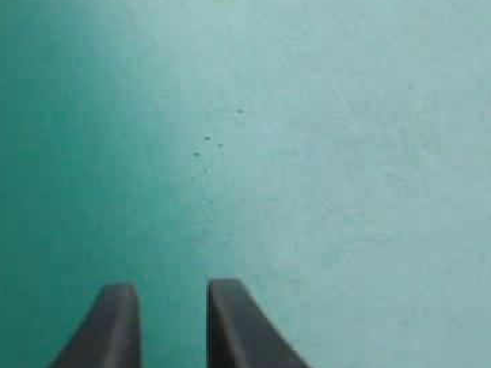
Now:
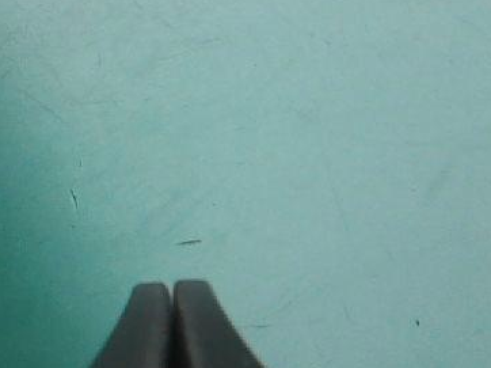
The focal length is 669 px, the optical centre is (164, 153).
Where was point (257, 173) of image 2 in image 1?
[414, 363]
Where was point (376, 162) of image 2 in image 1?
out of view
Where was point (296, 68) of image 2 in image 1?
[453, 277]
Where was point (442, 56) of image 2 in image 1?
out of view
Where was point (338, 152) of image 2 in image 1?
[480, 357]
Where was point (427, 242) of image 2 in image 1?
out of view
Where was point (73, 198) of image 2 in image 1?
hidden
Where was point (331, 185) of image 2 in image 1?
out of view
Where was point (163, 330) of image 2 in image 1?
on the gripper
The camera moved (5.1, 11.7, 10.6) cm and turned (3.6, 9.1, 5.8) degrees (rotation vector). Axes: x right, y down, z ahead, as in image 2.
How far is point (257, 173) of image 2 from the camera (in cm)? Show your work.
In image 1: (414, 363)
Lens distortion: small
With the camera's turn undone = (414, 363) rotated by (-3.6, -9.1, -5.8) degrees = (324, 378)
Parallax in y = 378 - 173 = 205 px
Pixels from centre = 378 - 153 = 225 px
Depth = (focal length * move down - pixels from centre * move ahead) / parallax = (669 * 11.7 - 225 * 10.6) / 205 = (7827.3 - 2385) / 205 = 5442.3 / 205 = 26.5 cm
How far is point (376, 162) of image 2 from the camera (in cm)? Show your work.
In image 1: out of view, so can't triangulate
Depth by eye ≈ 26.7 cm
